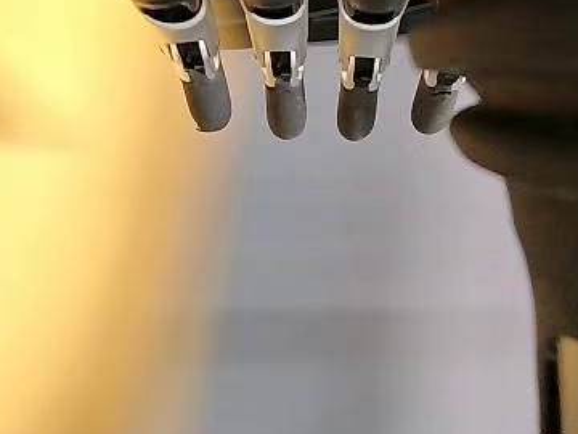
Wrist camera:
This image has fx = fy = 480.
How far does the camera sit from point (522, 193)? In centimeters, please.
Somewhere near 6.4 centimeters.

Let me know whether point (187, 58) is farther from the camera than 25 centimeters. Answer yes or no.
no

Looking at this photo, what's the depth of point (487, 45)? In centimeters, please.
Maybe 5.8 centimeters.

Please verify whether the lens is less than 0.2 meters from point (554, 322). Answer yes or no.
yes

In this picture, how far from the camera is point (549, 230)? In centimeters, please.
6.5 centimeters from the camera.

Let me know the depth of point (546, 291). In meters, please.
Maybe 0.072 meters.

